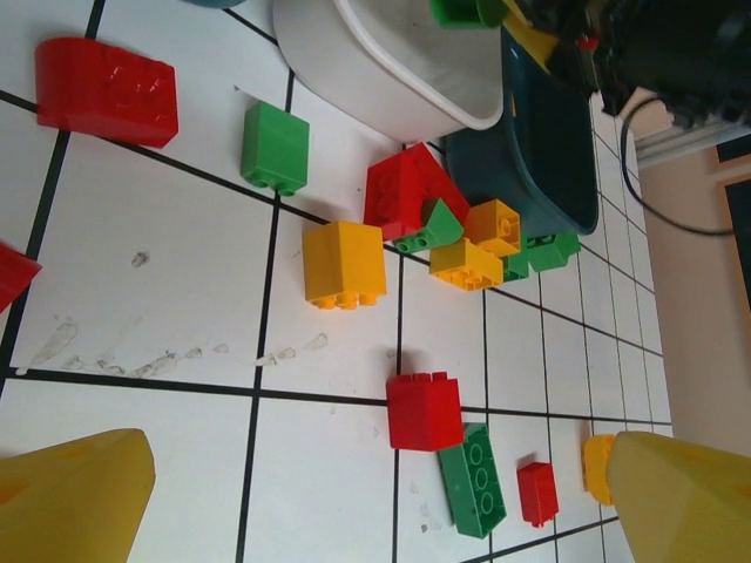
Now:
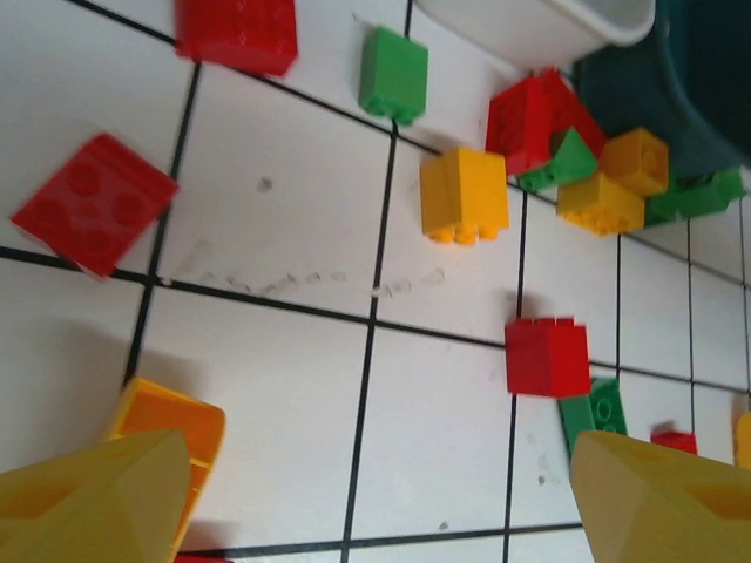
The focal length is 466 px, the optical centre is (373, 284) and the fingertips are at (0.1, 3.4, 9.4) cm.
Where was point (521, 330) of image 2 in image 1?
[401, 386]
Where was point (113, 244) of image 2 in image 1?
out of view
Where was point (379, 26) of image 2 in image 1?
[261, 101]
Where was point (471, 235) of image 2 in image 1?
[352, 301]
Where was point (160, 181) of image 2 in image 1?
[16, 261]
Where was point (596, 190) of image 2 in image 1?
[463, 254]
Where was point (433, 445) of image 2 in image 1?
[321, 509]
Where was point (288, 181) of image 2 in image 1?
[166, 253]
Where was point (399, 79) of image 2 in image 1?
[281, 154]
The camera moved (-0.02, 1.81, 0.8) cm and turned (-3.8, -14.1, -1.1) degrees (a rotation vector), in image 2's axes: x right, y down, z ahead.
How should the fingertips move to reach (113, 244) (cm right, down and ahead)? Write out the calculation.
Same point in image 1: out of view, so can't triangulate
Depth by eye ≈ 15.6 cm
Right of the camera = (x - centre x) × depth / focal length = (113 - 373) × 15.6 / 466 = -8.7 cm
Down from the camera = (y - centre y) × depth / focal length = (244 - 284) × 15.6 / 466 = -1.3 cm
Offset = (right, down, depth) - fingertips = (-8.7, -1.3, 15.6) - (0.1, 3.4, 9.4) = (-8.8, -4.7, 6.2) cm
Would closing now pinch that exact spot? no
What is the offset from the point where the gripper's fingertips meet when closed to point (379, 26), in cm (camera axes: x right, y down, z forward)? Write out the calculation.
Same point in image 1: (261, 101)
Lens distortion: small
With the camera's turn undone = (261, 101) rotated by (3.8, 14.1, 1.1) degrees = (380, 69)
Parallax in y = 69 - 26 = 43 px
Pixels from centre = 69 - 284 = -215 px
Depth = (focal length × move down - pixels from centre × move ahead) / parallax = (466 × 1.81 - (-215) × 0.8) / 43 = (843.46 - (-172)) / 43 = 1015.46 / 43 = 23.6 cm
Right of the camera ≈ 0.3 cm
Down from the camera ≈ -13.2 cm
Offset = (right, down, depth) - fingertips = (0.3, -13.2, 23.6) - (0.1, 3.4, 9.4) = (0.2, -16.6, 14.2) cm
Would closing now pinch that exact spot? no
